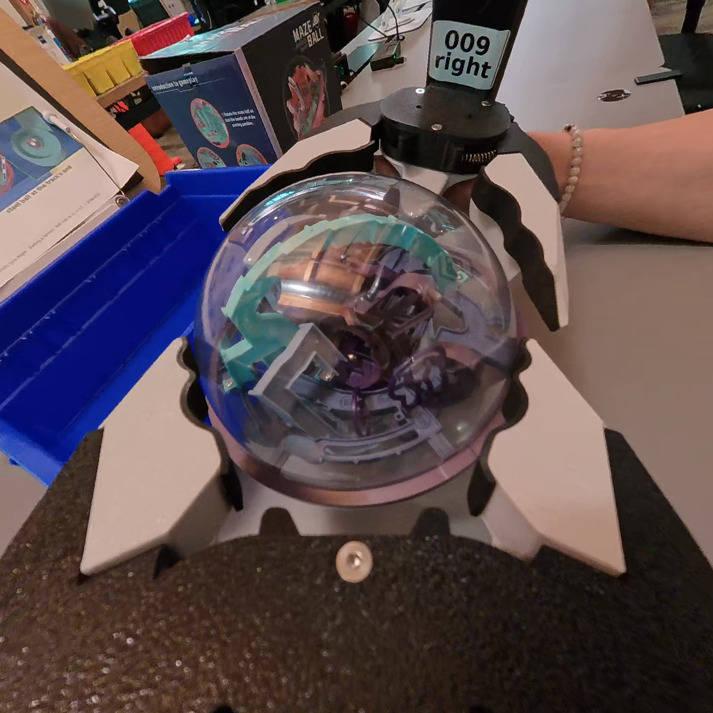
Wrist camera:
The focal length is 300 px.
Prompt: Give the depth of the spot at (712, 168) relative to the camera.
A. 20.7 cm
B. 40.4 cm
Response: A. 20.7 cm

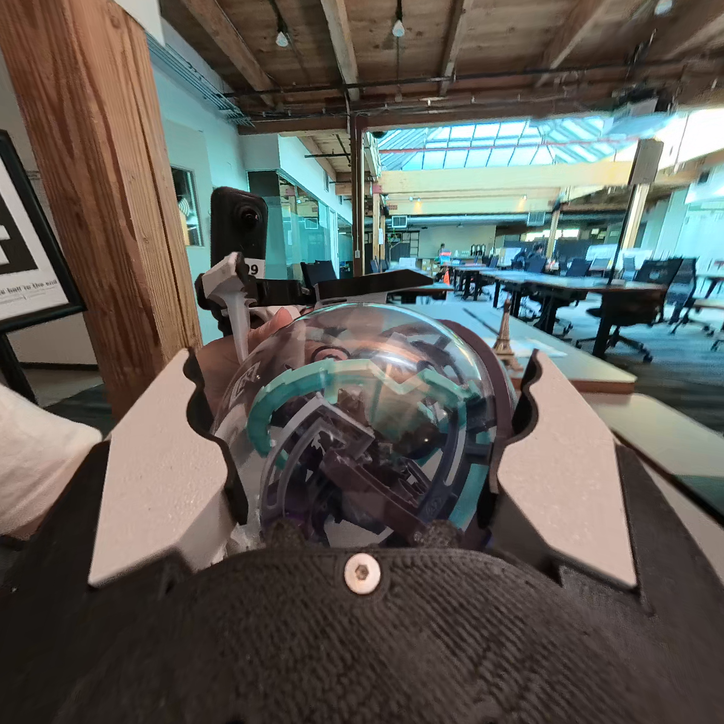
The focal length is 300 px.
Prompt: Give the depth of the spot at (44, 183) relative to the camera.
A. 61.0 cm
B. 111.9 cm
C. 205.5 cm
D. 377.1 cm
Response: A. 61.0 cm

